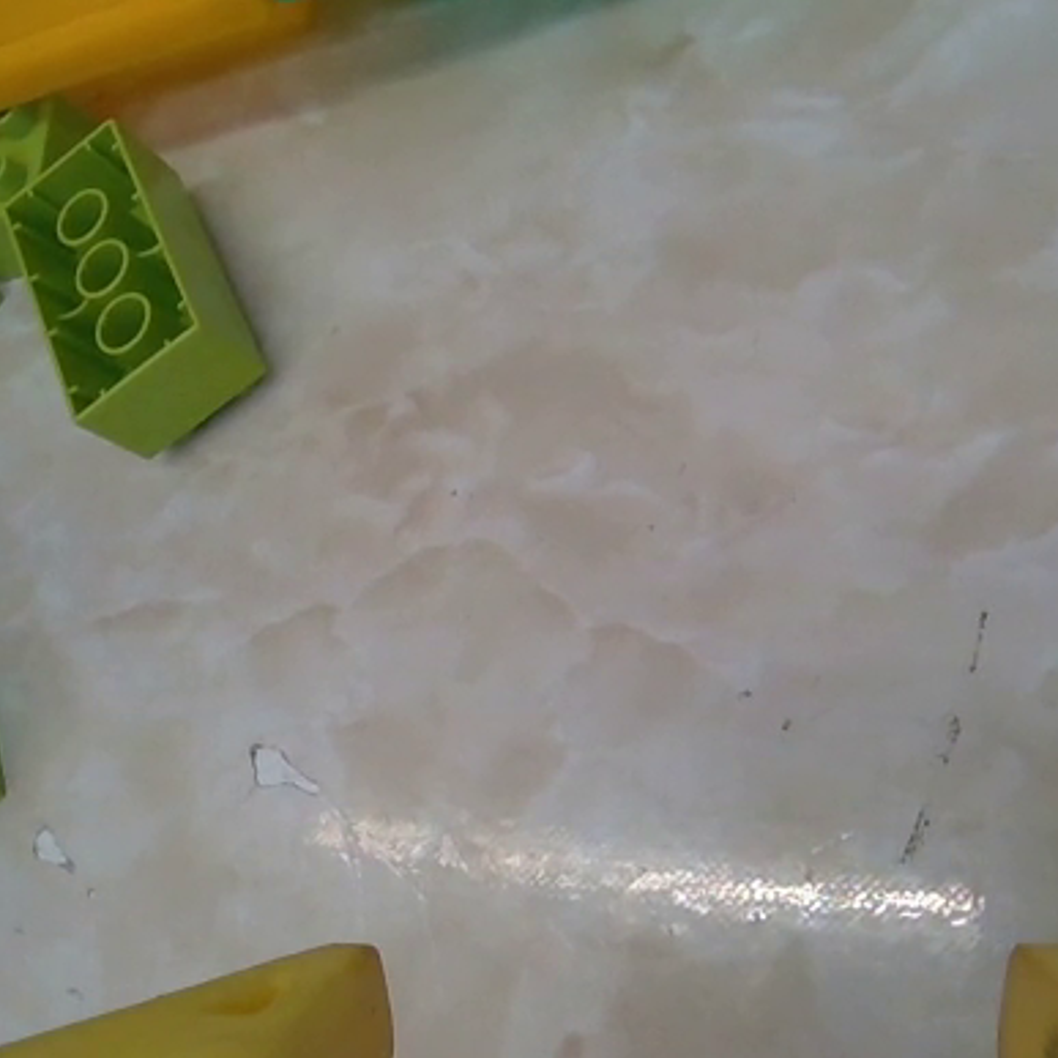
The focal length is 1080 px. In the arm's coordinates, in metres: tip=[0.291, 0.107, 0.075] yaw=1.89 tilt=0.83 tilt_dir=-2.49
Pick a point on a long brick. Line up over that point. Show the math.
Long brick: at (129, 282)
Where the gripper would land: (848, 980)
Gap right in the picture ≈ -0.130 m
Gap up in the picture ≈ 0.128 m
Picture right, in the arm's axes = (cos(yaw), sin(yaw)) = (cos(1.89), sin(1.89)) = (-0.314, 0.949)
Picture up, in the arm's axes = (-sin(yaw), cos(yaw)) = (-0.949, -0.314)
Move = gap right * picture right + gap up * picture up = -0.130 * (-0.314, 0.949) + 0.128 * (-0.949, -0.314) = (-0.081, -0.164) m
Target = tip + move = (0.291, 0.107) + (-0.081, -0.164) = (0.210, -0.057) m
Length of the move = sqrt((-0.081)^2 + (-0.164)^2) = 0.183 m
Already lined up (within 0.02 m)? 0.183 >= 0.02, so no
